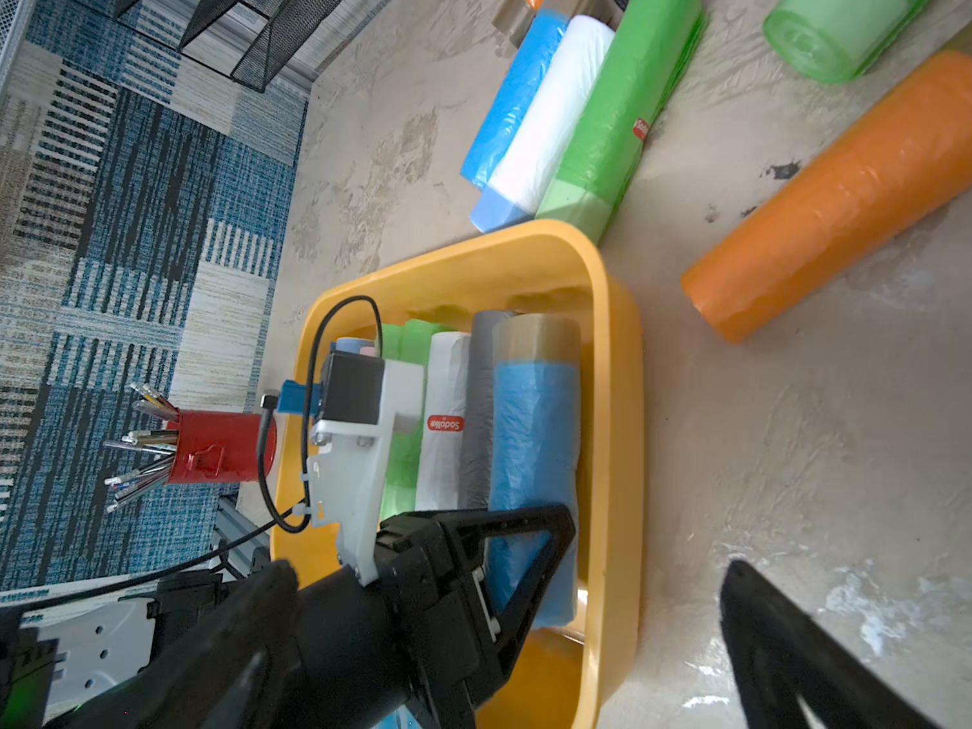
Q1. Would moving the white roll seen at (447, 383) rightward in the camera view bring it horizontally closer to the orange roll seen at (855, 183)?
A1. yes

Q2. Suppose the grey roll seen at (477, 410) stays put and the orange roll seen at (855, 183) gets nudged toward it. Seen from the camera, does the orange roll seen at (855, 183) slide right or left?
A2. left

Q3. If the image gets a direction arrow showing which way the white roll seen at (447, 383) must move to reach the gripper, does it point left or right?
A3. right

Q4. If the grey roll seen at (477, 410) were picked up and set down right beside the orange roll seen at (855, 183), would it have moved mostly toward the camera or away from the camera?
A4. toward the camera

